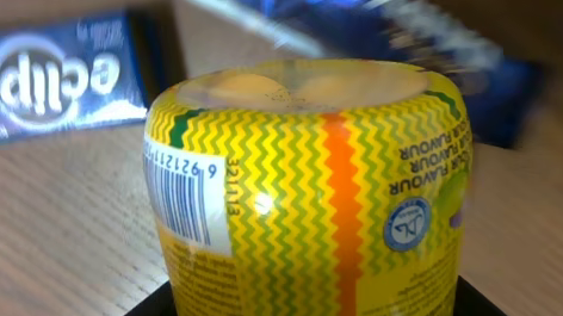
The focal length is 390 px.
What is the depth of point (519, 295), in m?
0.165
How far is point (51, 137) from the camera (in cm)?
15.9
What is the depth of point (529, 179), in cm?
15.3
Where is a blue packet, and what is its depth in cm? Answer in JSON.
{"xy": [59, 76], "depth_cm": 12.9}
